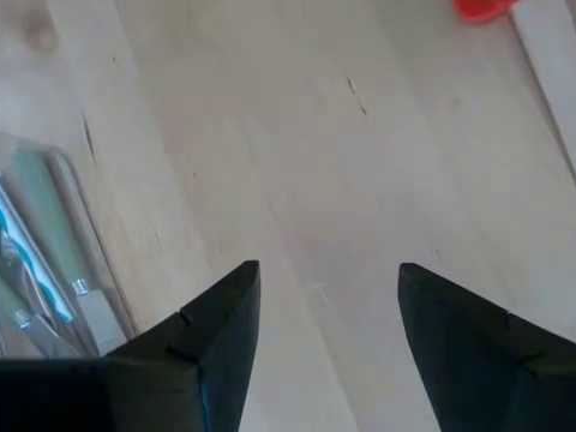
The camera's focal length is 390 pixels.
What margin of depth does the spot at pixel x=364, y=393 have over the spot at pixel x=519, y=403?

14.5 cm.

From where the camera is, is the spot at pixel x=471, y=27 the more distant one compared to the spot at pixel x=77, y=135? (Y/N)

N.

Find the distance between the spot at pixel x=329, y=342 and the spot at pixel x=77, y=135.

20.8 cm.

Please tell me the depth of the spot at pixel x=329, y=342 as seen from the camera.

20.9 cm.

